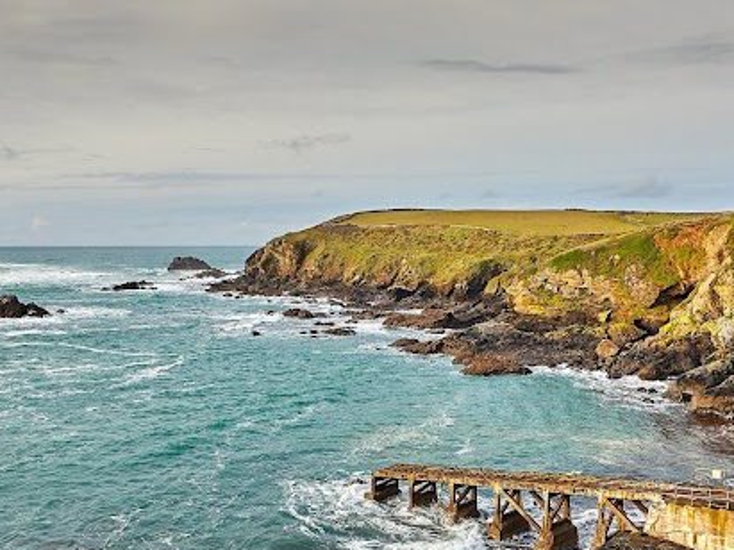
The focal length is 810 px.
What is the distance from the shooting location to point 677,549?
103 ft

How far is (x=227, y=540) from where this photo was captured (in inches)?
1339

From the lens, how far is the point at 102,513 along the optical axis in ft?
120

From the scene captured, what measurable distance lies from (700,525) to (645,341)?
43.0 metres

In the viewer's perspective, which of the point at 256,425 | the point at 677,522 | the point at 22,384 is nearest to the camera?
the point at 677,522

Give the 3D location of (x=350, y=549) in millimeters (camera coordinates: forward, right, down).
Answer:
(33546, -687, 11463)

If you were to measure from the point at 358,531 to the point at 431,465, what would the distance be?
315 inches

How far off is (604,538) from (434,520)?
7.68m

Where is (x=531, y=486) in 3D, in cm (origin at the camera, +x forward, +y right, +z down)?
(3575, 724, 937)

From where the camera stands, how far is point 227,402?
59.7 meters

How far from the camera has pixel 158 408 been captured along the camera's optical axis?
2272 inches

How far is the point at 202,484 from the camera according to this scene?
1612 inches

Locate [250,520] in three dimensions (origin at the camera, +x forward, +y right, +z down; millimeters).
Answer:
(36122, -5251, 11088)

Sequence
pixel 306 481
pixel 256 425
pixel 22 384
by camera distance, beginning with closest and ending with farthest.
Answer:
pixel 306 481, pixel 256 425, pixel 22 384

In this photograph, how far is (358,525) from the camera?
3599 centimetres

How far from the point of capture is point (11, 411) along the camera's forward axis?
55.6m

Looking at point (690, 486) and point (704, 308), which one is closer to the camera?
point (690, 486)

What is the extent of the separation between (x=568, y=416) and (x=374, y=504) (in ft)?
68.4

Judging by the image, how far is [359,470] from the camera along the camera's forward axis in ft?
143

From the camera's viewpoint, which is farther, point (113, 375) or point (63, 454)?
point (113, 375)

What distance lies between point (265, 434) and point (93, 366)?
1147 inches

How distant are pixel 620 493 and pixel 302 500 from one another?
576 inches
